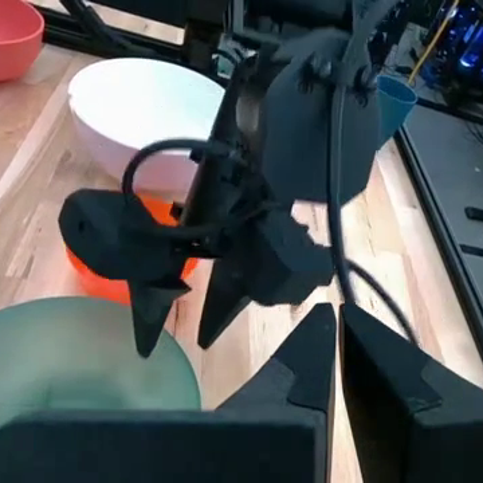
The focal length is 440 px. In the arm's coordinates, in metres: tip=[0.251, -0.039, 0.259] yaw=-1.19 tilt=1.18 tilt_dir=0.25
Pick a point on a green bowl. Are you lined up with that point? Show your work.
Green bowl: at (44, 356)
Where the gripper would land if lowered straight down: below the picture
Offset right in the picture ≈ -0.128 m
Offset up in the picture ≈ 0.104 m
Picture right, in the arm's axes = (cos(yaw), sin(yaw)) = (cos(-1.19), sin(-1.19)) = (0.372, -0.928)
Picture up, in the arm's axes = (-sin(yaw), cos(yaw)) = (0.928, 0.372)
Move = offset right × picture right + offset up × picture up = -0.128 × (0.372, -0.928) + 0.104 × (0.928, 0.372) = (0.049, 0.157) m
New position = tip + move = (0.251, -0.039) + (0.049, 0.157) = (0.300, 0.118) m
Length of the move = √(0.049² + 0.157²) = 0.164 m
Lined up (within 0.02 m)? 0.164 ≥ 0.02, so no
